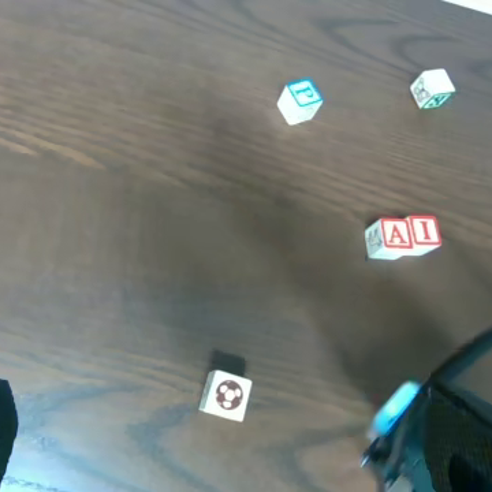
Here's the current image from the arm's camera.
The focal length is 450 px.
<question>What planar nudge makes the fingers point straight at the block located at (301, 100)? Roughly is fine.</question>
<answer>84 mm right, 9 mm up</answer>
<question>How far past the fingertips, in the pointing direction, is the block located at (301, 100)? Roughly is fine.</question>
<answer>384 mm</answer>
